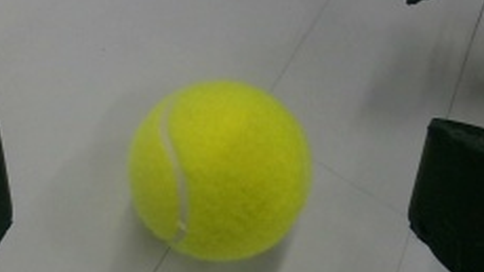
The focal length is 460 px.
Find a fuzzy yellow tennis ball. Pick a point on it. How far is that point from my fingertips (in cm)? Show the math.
Where the fingertips would meet: pixel (201, 159), depth ≈ 10.8 cm
Fuzzy yellow tennis ball: pixel (219, 159), depth ≈ 14.0 cm
Ahead = object depth − fingertip depth = 14.0 − 10.8 = 3.2 cm
Right of the fingertips ≈ 0.7 cm
Down from the fingertips ≈ -0.2 cm
Total distance = √(ahead² + right² + down²) = √(3.2² + 0.7² + (-0.2)²) = 3.3 cm
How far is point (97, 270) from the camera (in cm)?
17.8
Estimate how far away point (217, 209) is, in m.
0.143
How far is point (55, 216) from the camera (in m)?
0.185
